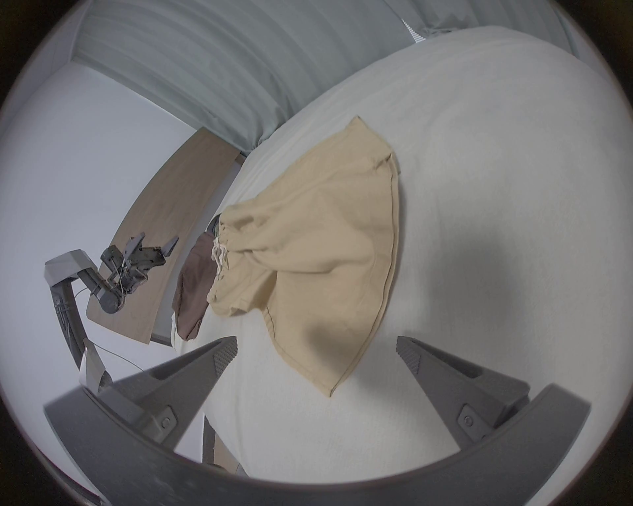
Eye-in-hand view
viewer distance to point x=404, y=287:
4.8 inches
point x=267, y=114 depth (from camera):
37.6 inches
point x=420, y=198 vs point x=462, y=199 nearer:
point x=462, y=199
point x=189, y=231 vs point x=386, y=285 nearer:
point x=386, y=285
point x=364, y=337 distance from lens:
5.0 inches
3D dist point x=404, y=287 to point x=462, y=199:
3.5 inches
